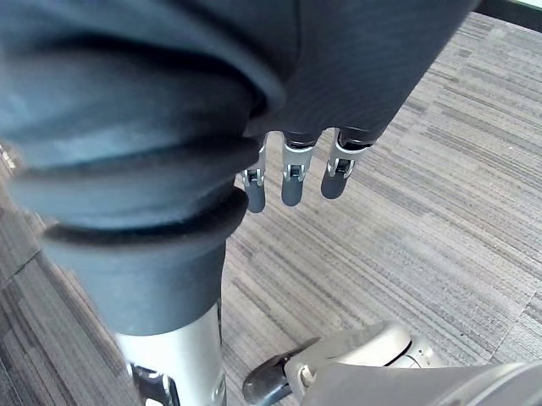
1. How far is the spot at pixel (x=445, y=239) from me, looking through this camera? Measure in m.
It's roughly 0.512 m from the lens.
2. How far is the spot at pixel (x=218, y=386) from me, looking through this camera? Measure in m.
It's roughly 0.107 m from the lens.
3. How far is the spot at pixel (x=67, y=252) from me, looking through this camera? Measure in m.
It's roughly 0.049 m from the lens.
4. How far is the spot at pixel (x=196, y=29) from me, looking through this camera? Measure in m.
It's roughly 0.040 m from the lens.
